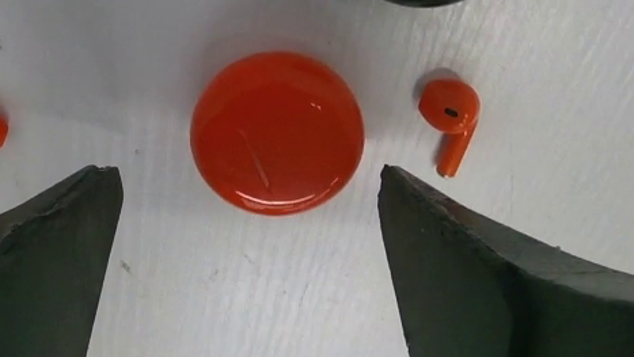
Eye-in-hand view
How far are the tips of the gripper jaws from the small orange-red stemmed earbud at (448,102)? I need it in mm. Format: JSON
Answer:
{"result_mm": 60}
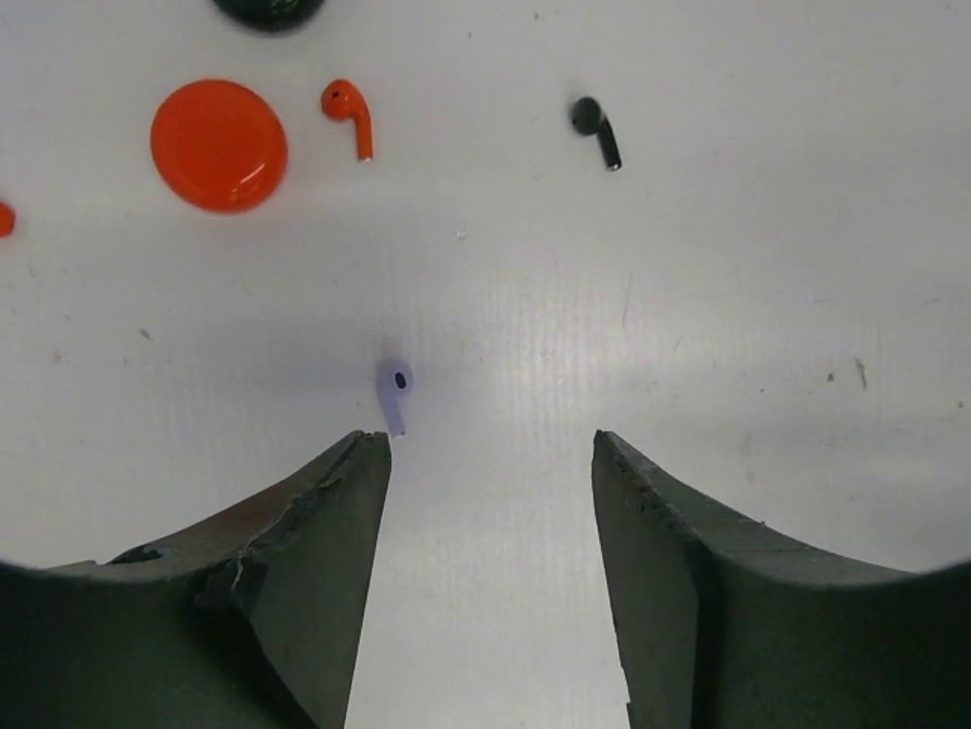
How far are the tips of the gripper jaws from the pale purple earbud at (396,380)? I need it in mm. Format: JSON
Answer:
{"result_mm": 112}
